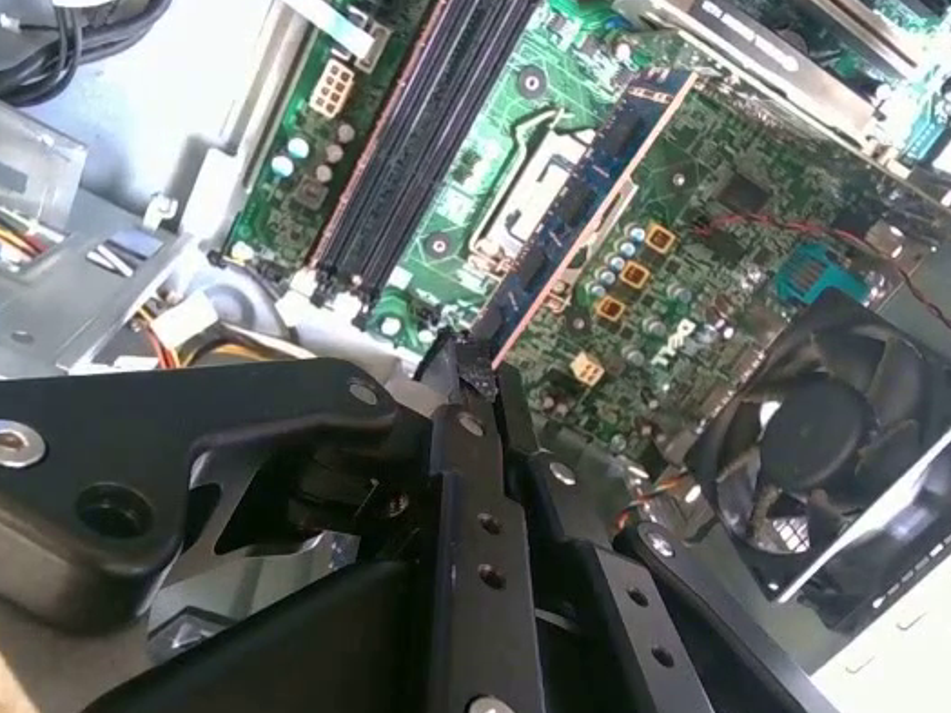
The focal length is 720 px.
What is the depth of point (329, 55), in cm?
26.7
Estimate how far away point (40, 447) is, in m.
0.071
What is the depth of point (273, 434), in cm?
9.2
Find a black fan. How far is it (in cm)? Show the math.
Pixel: (848, 438)
Edges: (758, 583), (937, 357)
Span in pixels = sqrt((937 - 758)**2 + (583 - 357)**2) = 288 px
True span ~ 9.2 cm
Distance from the camera = focal length * true span / span in pixels = 720 * 9.2 / 288 = 23.0 cm
